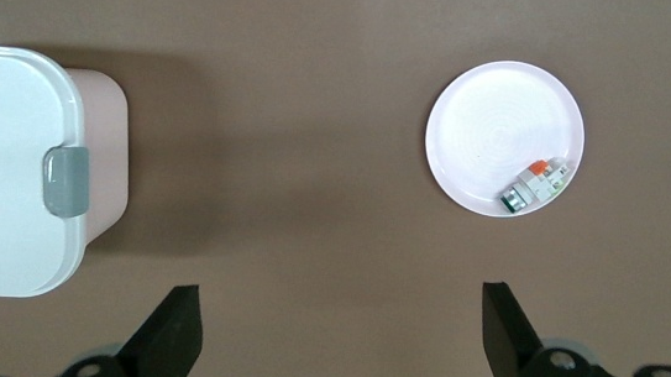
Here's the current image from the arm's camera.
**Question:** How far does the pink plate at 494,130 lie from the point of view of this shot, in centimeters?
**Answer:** 57.0 centimeters.

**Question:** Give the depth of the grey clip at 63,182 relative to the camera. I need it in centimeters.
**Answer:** 43.3 centimeters.

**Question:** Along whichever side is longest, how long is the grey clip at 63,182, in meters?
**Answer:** 0.067 meters.

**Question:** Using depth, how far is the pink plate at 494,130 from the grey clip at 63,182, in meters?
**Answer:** 0.451 meters.

